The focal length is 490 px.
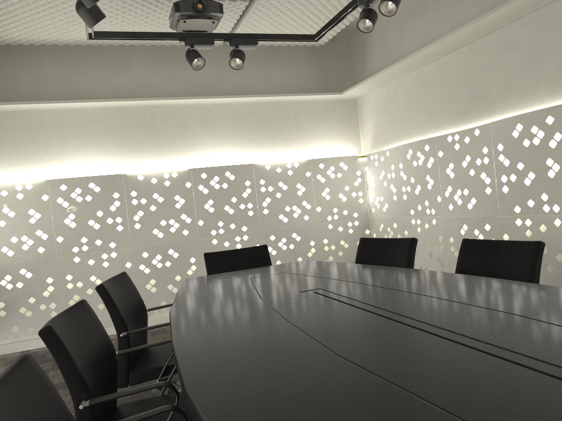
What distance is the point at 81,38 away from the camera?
3.88 metres

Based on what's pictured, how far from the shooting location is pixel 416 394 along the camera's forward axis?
2.82 ft

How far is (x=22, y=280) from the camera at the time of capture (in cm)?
397

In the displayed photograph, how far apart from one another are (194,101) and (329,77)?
1.49m

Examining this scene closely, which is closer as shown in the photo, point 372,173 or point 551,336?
point 551,336

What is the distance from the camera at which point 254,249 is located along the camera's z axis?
10.2 ft

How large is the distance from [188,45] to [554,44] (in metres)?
2.19

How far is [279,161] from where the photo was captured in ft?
15.6

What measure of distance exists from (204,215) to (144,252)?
0.64m

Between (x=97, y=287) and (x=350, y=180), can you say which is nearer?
(x=97, y=287)

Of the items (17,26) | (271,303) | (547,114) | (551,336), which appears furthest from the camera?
(17,26)

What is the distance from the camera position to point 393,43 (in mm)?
4441

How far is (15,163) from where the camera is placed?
162 inches

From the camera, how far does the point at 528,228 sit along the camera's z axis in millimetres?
3171

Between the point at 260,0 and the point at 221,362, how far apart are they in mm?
3041

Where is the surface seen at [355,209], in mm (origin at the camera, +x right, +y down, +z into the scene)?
(766, -8, 5016)

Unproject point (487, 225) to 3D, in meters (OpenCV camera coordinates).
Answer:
(1.52, 0.11, 3.59)

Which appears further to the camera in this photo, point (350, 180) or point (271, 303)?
point (350, 180)

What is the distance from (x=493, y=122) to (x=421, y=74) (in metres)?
1.00

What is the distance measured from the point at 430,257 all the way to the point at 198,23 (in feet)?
8.61

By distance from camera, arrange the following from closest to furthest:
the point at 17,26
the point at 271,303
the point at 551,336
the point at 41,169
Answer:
the point at 551,336, the point at 271,303, the point at 17,26, the point at 41,169

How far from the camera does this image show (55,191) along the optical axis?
13.3 feet

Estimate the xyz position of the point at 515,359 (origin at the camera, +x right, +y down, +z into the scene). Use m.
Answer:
(0.47, 0.30, 0.98)
